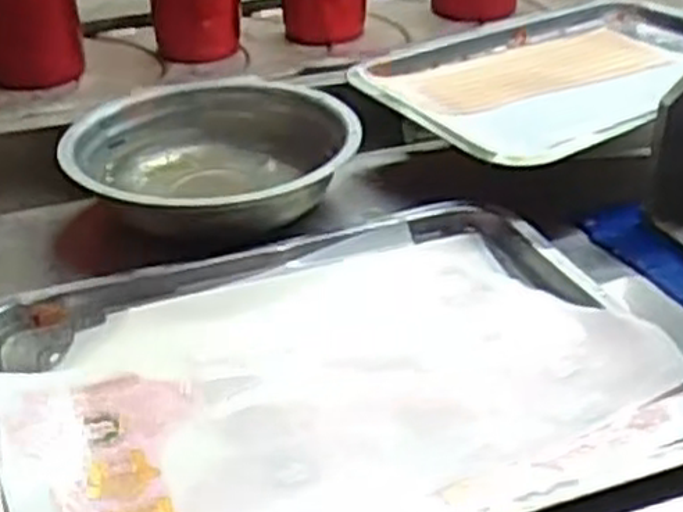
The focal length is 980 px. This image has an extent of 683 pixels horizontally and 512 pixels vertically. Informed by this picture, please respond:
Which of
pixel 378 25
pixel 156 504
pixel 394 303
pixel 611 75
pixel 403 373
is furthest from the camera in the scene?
pixel 378 25

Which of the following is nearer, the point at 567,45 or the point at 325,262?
the point at 325,262

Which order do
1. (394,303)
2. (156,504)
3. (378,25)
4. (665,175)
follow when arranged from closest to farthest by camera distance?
1. (156,504)
2. (394,303)
3. (665,175)
4. (378,25)

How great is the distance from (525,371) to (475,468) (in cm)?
8.1

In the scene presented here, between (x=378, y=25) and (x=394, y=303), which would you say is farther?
(x=378, y=25)

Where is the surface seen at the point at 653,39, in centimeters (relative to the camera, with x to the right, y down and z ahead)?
(26.0, -18.1, 84.4)

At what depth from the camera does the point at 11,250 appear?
65.4cm

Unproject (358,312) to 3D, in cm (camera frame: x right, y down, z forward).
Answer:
(1.0, 3.3, 56.3)

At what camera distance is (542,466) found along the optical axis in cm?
44.8

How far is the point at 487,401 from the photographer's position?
0.498 metres

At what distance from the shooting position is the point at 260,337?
0.543 meters

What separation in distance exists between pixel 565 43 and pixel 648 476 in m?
0.472

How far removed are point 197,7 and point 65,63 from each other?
0.142m

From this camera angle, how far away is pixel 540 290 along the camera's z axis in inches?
22.49

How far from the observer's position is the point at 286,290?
0.581 m

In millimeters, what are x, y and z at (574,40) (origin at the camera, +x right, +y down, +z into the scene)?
(191, -177, 825)

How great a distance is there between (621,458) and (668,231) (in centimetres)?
24.6

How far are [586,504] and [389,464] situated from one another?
0.089 m

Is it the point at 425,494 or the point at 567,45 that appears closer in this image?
the point at 425,494

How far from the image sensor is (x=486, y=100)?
77.0cm

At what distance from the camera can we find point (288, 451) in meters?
0.465

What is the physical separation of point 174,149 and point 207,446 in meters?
0.327

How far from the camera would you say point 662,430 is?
45.8 cm
